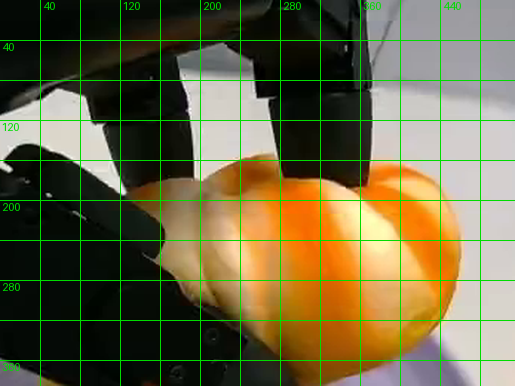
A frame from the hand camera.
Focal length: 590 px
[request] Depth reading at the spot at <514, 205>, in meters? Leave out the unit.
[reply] 0.351
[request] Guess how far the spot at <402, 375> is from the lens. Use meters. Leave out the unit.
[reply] 0.237
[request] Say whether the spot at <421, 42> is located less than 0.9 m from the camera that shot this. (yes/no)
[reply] Yes.
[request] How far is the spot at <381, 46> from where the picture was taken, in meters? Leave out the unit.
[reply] 0.433
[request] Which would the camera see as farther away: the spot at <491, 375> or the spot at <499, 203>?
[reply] spot at <499, 203>
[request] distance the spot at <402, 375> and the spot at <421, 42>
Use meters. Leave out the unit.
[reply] 0.278
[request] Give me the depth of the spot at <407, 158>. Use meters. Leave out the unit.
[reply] 0.372
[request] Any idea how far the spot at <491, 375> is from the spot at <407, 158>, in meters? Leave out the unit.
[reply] 0.157
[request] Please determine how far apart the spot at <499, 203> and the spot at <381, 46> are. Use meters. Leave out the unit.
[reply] 0.154
